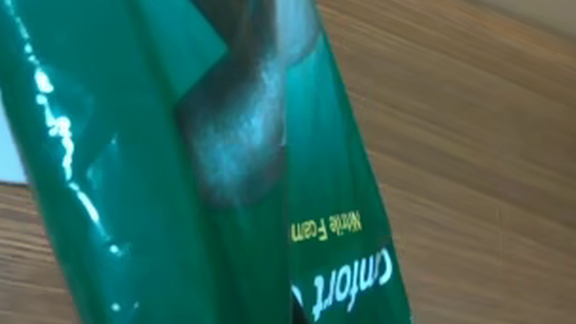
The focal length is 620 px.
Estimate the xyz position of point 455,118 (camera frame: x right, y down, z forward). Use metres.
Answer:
(0.081, -0.022, 0.303)

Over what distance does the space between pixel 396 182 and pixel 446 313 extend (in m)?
0.056

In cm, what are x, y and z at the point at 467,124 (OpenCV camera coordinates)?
(8.7, -1.9, 30.5)

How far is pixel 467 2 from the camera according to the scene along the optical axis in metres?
0.337

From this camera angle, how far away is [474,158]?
0.984 ft

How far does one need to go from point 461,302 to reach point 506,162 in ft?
0.261

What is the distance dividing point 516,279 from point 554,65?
0.137 meters

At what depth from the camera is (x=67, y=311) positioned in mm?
193

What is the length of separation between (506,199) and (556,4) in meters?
0.117

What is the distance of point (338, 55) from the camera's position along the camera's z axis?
28.0 cm

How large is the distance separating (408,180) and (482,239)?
4.3cm

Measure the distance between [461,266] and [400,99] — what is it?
3.07 inches

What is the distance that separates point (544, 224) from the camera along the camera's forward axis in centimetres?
30.6

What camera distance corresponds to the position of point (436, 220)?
0.902 feet

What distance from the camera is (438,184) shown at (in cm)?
28.3

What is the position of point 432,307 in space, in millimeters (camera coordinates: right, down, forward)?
(58, 58, 259)

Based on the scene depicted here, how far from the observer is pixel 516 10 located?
34.2 cm

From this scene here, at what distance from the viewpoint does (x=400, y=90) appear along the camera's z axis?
0.292 m
